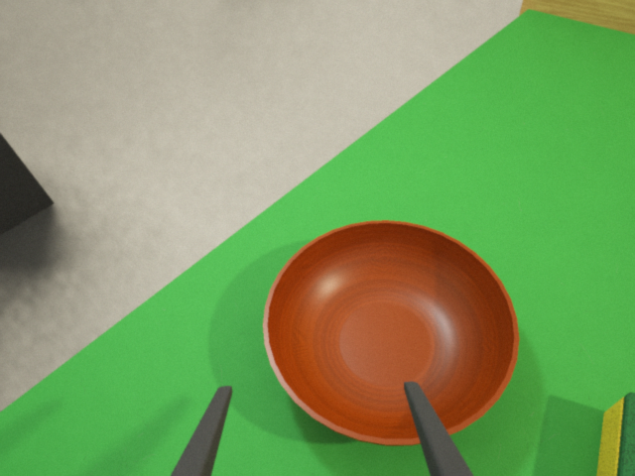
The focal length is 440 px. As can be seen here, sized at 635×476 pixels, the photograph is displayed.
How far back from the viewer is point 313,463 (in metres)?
0.281

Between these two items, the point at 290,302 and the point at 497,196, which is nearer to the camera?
the point at 290,302

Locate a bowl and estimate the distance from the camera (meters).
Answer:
(390, 330), 0.332 meters

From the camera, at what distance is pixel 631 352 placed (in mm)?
310

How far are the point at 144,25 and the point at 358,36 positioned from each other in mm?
1147

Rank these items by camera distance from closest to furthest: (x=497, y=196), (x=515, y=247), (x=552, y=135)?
1. (x=515, y=247)
2. (x=497, y=196)
3. (x=552, y=135)

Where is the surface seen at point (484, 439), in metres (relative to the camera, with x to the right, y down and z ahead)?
(0.107, 0.130, 0.282)

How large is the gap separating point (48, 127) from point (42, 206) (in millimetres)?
505

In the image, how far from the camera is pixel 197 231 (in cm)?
131.6

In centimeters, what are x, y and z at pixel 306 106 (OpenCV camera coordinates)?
(-4.4, -50.8, 169.5)

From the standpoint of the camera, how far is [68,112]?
1.809 meters

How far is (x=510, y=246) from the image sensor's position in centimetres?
37.9

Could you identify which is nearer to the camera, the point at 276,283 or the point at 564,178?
the point at 276,283

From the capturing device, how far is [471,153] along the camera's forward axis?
46.1 cm

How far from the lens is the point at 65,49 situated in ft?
7.204

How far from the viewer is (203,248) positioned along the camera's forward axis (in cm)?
127.1

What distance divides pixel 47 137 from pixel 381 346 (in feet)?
5.990

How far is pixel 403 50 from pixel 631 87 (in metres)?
1.544
